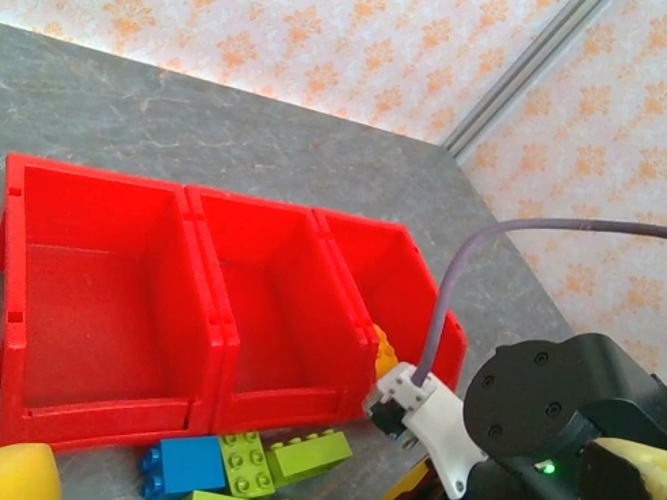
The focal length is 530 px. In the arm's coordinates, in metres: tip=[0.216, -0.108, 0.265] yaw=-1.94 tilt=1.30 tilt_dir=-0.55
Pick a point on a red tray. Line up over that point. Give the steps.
Red tray: at (98, 426)
Going straight down, the gripper lands: below the picture
Gap right in the picture ≈ -0.007 m
Gap up in the picture ≈ 0.108 m
Picture right, in the arm's axes = (cos(yaw), sin(yaw)) = (cos(-1.94), sin(-1.94)) = (-0.361, -0.933)
Picture up, in the arm's axes = (-sin(yaw), cos(yaw)) = (0.933, -0.361)
Move = gap right × picture right + gap up × picture up = -0.007 × (-0.361, -0.933) + 0.108 × (0.933, -0.361) = (0.103, -0.032) m
New position = tip + move = (0.216, -0.108) + (0.103, -0.032) = (0.319, -0.140) m
Length of the move = √(0.103² + (-0.032)²) = 0.108 m
Lined up before the move (within 0.02 m)? 0.108 ≥ 0.02, so no
